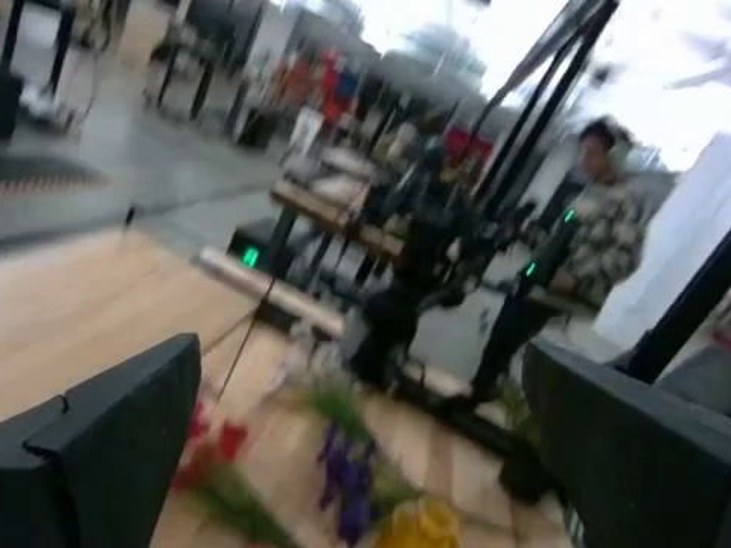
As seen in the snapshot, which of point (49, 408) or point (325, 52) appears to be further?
point (325, 52)

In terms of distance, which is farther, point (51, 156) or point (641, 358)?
point (51, 156)

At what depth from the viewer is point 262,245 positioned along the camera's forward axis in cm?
220.5

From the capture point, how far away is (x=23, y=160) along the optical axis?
9.701 ft

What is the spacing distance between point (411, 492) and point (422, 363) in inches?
12.94

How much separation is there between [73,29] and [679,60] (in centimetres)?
501.2

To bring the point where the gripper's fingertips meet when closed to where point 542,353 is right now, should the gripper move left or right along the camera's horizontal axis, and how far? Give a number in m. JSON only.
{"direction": "right", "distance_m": 0.035}

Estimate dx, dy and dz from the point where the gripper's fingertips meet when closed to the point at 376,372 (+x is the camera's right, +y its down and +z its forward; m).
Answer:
(0.017, 0.146, 0.725)

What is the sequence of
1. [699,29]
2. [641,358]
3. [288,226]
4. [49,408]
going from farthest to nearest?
[699,29] → [288,226] → [641,358] → [49,408]

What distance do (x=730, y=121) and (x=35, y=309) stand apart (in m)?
5.484

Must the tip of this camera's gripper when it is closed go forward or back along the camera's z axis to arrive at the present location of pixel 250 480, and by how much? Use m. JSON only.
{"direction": "forward", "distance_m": 0.420}

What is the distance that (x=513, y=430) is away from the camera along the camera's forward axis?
83.5cm

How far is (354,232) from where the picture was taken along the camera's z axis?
173.3cm

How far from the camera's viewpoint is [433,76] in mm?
4636

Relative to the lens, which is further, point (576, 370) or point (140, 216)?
point (140, 216)

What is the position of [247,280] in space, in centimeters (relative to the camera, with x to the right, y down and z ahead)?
(-22.7, 1.3, 93.2)

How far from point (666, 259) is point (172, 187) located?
4.471 meters

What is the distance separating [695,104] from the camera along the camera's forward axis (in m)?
4.491

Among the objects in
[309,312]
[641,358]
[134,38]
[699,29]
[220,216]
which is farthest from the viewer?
[134,38]

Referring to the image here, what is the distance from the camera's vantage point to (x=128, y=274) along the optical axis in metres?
0.501

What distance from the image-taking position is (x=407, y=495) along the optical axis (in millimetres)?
615

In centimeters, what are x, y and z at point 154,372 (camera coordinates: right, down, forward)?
(-3.6, 1.7, 8.2)

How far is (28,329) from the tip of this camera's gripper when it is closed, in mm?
367

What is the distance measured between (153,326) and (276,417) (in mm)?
257

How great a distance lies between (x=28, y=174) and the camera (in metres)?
2.826

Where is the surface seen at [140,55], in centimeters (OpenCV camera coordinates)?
(-231.7, -225.6, 489.5)

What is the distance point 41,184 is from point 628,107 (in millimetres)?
4736
